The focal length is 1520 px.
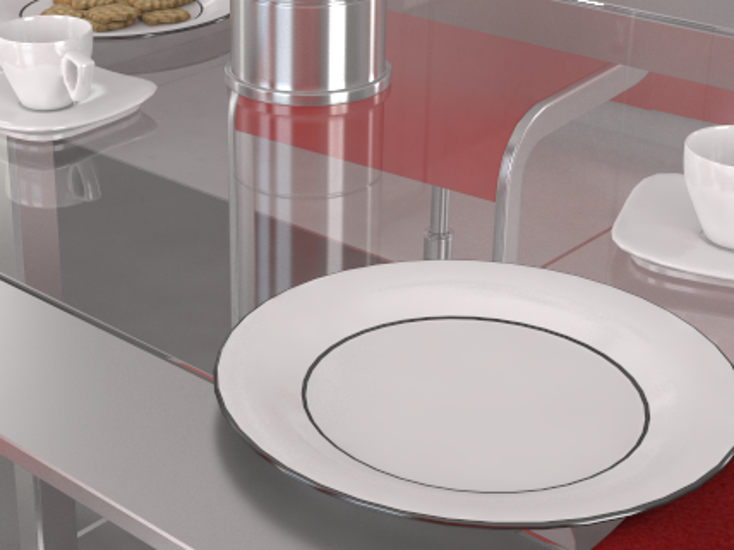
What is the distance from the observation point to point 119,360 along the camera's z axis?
67cm

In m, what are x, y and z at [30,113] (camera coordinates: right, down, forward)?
(-0.21, -0.10, 0.93)

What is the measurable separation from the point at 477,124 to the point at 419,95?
6cm

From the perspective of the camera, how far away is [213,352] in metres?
0.68

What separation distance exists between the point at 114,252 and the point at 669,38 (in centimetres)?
51

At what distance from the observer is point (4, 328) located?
0.70m

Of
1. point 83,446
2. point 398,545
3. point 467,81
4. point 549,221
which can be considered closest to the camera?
point 398,545

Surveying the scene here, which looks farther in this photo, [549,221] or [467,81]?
[467,81]

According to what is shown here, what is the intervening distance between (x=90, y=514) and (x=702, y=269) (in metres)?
1.67

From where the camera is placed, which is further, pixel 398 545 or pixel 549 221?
pixel 549 221

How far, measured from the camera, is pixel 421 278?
73cm

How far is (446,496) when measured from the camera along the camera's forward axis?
0.57 m

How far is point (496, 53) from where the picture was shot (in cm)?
108

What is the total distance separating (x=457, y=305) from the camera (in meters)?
0.72

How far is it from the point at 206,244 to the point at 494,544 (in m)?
0.28

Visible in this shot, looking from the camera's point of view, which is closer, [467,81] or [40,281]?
[40,281]

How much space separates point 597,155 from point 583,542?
38 centimetres

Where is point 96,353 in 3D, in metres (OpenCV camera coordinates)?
(-0.12, 0.04, 0.68)

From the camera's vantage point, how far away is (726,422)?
62 cm

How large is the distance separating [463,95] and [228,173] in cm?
20

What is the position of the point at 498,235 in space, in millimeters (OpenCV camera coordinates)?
(67, -21, 802)

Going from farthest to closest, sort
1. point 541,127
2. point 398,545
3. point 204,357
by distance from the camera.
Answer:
1. point 541,127
2. point 204,357
3. point 398,545

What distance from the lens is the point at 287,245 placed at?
0.78 meters
